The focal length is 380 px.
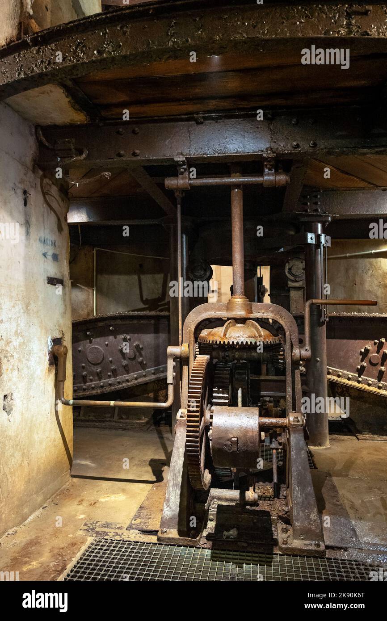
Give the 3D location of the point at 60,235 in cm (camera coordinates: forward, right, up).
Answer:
(351, -123, 69)

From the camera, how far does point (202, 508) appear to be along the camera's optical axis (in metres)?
2.89

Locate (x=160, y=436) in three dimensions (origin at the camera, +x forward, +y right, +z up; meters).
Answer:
(4.88, -0.42, -1.61)

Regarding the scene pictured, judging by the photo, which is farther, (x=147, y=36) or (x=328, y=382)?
(x=328, y=382)

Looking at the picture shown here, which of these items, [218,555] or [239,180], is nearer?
[218,555]

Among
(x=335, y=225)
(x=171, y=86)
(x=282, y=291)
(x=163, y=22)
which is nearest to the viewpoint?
(x=163, y=22)

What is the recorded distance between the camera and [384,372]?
182 inches

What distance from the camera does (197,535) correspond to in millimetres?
2535

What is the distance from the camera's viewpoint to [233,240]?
294cm

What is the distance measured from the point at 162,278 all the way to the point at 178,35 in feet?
17.4

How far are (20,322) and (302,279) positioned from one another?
143 inches

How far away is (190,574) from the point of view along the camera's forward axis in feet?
7.13

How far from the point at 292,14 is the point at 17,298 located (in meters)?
2.46

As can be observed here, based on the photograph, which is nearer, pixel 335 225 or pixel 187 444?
pixel 187 444

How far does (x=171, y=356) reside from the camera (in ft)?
9.37

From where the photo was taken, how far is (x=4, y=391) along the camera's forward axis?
263cm

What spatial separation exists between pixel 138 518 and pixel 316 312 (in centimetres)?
280

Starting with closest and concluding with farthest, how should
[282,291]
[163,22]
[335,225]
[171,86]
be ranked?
[163,22]
[171,86]
[335,225]
[282,291]

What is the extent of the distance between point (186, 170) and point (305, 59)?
1.11m

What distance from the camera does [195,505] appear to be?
2852mm

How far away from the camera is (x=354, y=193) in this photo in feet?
14.3

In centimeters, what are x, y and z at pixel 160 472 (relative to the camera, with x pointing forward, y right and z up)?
(370, -32, -158)

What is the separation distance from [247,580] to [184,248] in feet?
10.9
